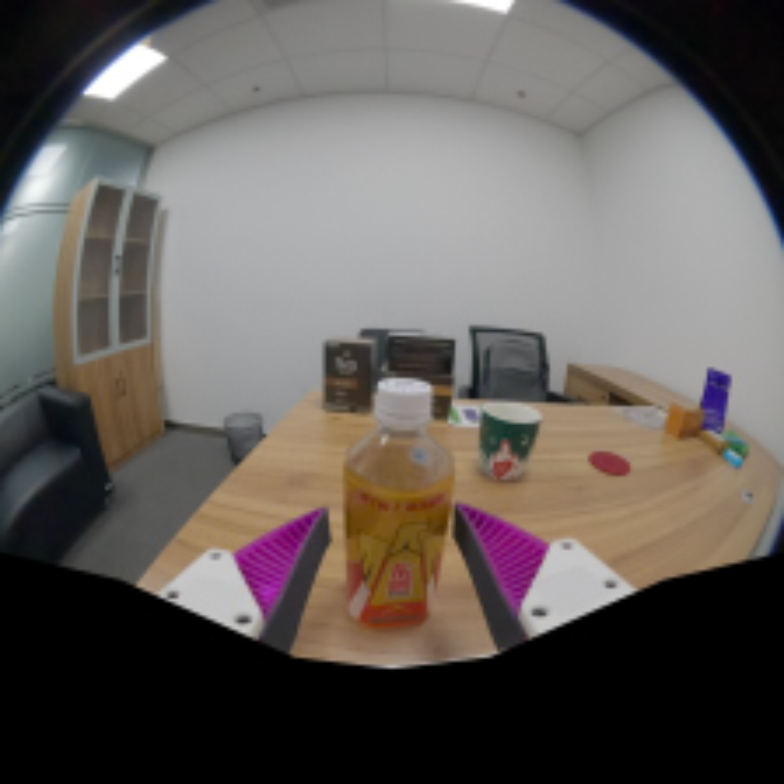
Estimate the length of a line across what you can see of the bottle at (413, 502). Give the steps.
Real size: about 5.9 cm
Edges: (344, 502), (453, 502)
Size in the image = 453 - 344 = 109 px
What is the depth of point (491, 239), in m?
1.61
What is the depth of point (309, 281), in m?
1.69
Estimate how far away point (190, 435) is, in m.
1.96
